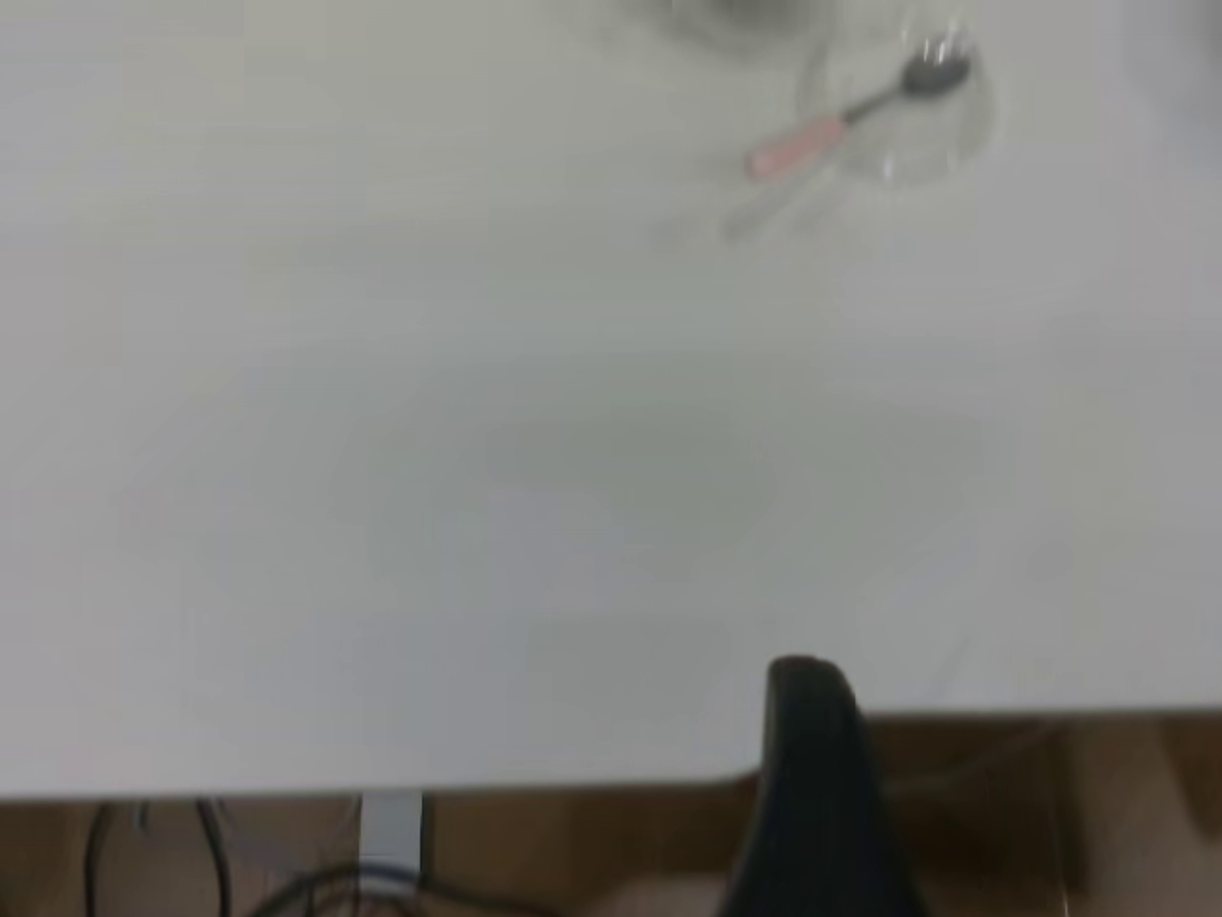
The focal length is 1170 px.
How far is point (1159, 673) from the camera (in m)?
0.462
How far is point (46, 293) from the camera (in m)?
0.516
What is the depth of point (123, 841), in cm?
127.8
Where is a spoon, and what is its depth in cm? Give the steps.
Pixel: (940, 67)
Opposite edges: (763, 178), (968, 46)
Apparent span = √((968 − 763)² + (178 − 46)²) = 244 px
True span ≈ 11.8 cm
Distance = focal length × true span ÷ apparent span = 1170 × 11.8 ÷ 244 = 56.6 cm
